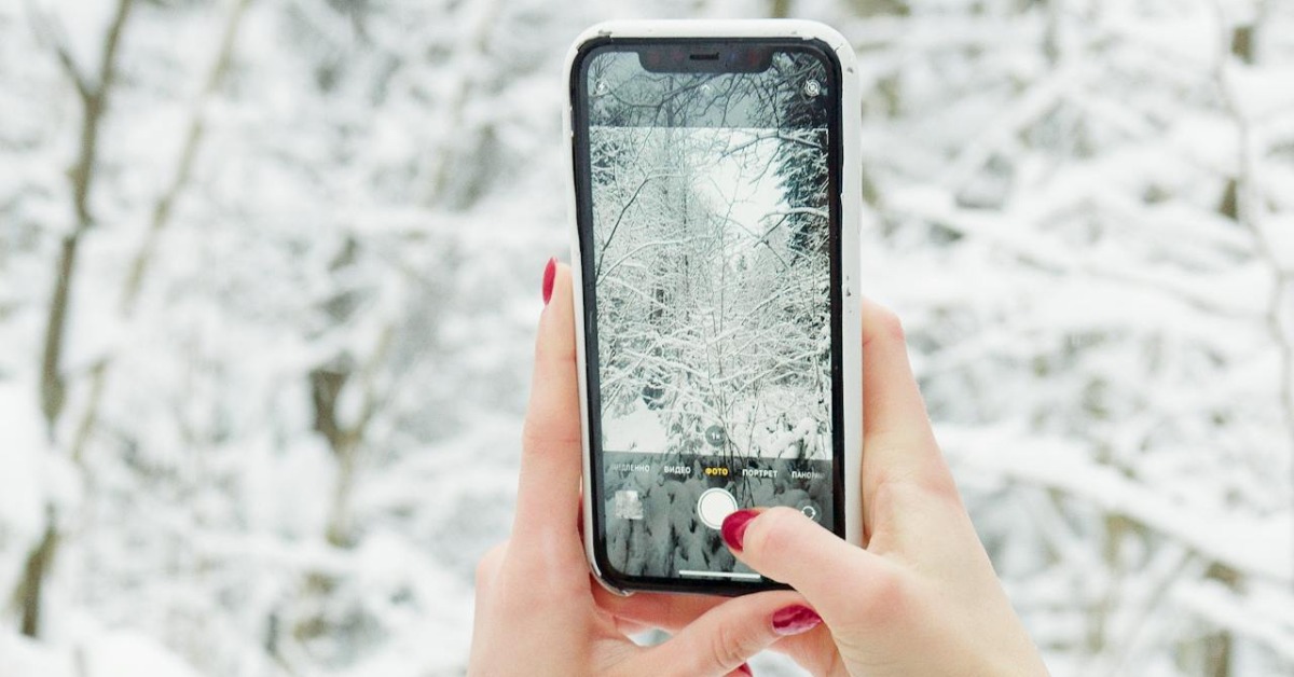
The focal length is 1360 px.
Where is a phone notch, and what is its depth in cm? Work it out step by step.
Position in the image: (705, 57)
Edges: (638, 57), (771, 57)
Size in the image = 771 - 638 = 133 px
Actual size ≈ 3.5 cm
Distance from the camera = focal length × actual size / size in the image = 1360 × 3.5 / 133 = 35.8 cm
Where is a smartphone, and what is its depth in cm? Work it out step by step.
Position in the image: (713, 291)
Edges: (705, 591), (720, 24)
Size in the image = √((720 - 705)² + (591 - 24)²) = 567 px
Actual size ≈ 15.2 cm
Distance from the camera = focal length × actual size / size in the image = 1360 × 15.2 / 567 = 36.5 cm
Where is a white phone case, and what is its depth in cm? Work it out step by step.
Position in the image: (845, 237)
Edges: (732, 19), (849, 540)
Size in the image = √((849 - 732)² + (540 - 19)²) = 534 px
Actual size ≈ 13.9 cm
Distance from the camera = focal length × actual size / size in the image = 1360 × 13.9 / 534 = 35.4 cm
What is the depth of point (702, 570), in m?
0.369
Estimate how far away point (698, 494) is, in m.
0.371
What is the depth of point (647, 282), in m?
0.366
